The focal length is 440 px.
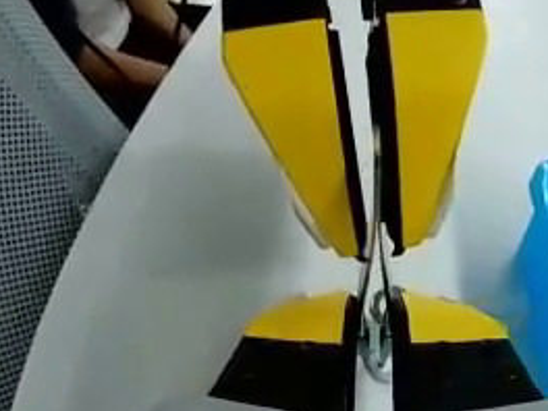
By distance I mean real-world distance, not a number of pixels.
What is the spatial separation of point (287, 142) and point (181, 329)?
13.3 centimetres

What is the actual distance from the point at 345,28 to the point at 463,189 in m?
0.17

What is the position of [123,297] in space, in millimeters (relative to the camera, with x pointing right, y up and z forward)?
(-72, -46, 199)

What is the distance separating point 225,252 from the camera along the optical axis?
0.678 feet

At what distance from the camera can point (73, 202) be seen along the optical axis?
0.834ft

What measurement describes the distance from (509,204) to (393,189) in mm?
140

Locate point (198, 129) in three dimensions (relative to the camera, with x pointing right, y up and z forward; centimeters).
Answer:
(-4.6, 4.4, 26.0)

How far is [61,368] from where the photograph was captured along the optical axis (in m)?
0.18

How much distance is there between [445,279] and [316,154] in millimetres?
124

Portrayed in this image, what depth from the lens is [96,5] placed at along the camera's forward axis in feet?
2.14

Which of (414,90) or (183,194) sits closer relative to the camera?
(414,90)

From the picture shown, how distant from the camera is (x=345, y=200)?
80 millimetres

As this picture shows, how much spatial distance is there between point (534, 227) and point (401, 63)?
0.350 ft

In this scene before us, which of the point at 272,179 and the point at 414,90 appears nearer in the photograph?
the point at 414,90

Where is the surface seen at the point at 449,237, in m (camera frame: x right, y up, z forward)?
(0.078, -0.017, 0.189)

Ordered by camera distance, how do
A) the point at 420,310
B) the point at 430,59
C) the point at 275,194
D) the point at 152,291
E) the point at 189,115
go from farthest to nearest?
the point at 189,115 → the point at 275,194 → the point at 152,291 → the point at 420,310 → the point at 430,59

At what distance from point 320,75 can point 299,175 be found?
19mm

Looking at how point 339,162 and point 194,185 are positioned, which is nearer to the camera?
point 339,162

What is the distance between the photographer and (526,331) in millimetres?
154

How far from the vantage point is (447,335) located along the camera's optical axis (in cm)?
8.7

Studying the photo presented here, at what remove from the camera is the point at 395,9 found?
0.08 m

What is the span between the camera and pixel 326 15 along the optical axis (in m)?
0.08

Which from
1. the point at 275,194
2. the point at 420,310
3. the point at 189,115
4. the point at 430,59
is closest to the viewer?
the point at 430,59
